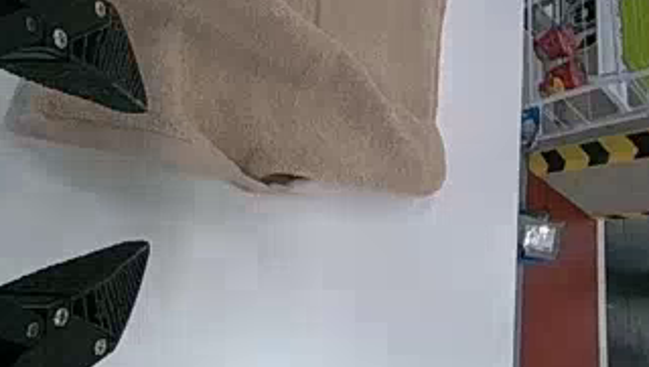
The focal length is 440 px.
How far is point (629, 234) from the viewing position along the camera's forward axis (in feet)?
10.253

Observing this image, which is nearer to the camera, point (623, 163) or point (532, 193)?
point (623, 163)

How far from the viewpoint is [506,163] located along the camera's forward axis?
535mm

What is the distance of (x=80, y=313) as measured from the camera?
5.44 inches

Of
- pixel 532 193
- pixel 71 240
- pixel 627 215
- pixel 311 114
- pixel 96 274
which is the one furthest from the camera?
pixel 627 215

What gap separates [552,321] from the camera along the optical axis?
224.7cm

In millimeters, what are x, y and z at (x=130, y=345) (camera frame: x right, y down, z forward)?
(-108, 90, 240)

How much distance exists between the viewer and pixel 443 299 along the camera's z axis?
419mm

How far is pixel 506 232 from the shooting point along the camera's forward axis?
509mm

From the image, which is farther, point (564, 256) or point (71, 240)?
point (564, 256)

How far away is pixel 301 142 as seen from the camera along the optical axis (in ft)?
1.058

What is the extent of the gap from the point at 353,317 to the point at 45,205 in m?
0.229

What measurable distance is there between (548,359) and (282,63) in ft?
7.697

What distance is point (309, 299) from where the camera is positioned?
1.056 ft

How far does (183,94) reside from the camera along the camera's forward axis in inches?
10.81

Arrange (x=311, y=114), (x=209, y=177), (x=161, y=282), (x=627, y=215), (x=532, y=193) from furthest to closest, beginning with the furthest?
(x=627, y=215) → (x=532, y=193) → (x=311, y=114) → (x=209, y=177) → (x=161, y=282)

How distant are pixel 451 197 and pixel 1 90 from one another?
382 mm

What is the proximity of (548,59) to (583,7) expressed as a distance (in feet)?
3.347

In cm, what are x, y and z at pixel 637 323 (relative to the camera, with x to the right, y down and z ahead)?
(202.4, 90.5, 294.0)

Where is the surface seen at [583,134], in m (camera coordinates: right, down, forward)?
(1.230, -0.234, 2.140)

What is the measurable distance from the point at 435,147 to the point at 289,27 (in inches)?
7.02

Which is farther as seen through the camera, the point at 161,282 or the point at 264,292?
the point at 264,292

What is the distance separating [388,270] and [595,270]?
110.49 inches
